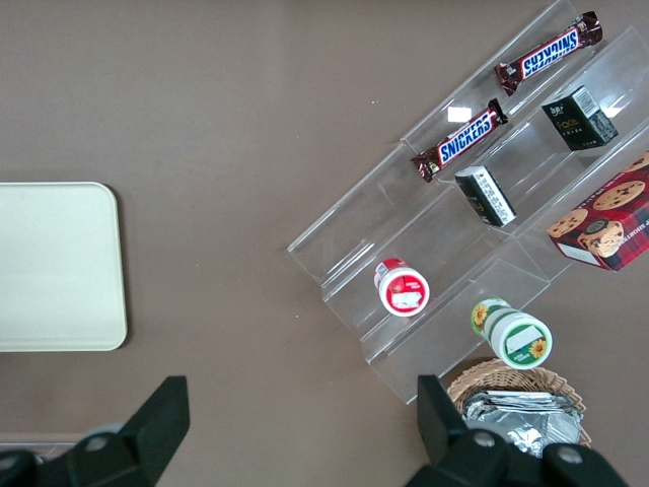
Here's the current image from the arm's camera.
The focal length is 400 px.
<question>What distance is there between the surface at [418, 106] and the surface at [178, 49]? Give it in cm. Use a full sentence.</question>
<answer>Between the surface at [418, 106] and the surface at [178, 49], the distance is 34.3 cm.</answer>
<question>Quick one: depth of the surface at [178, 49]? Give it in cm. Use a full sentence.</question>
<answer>From the viewpoint of this photo, the surface at [178, 49] is 56.1 cm away.</answer>
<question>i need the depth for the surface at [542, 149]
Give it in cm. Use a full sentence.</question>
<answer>Measured from the camera, the surface at [542, 149] is 57.4 cm away.</answer>
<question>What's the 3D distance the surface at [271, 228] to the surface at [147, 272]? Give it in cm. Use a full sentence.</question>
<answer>The straight-line distance between the surface at [271, 228] and the surface at [147, 272] is 19.9 cm.</answer>
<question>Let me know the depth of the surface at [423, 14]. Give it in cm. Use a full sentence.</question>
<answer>Relative to the camera, the surface at [423, 14] sits at a depth of 55.4 cm.</answer>
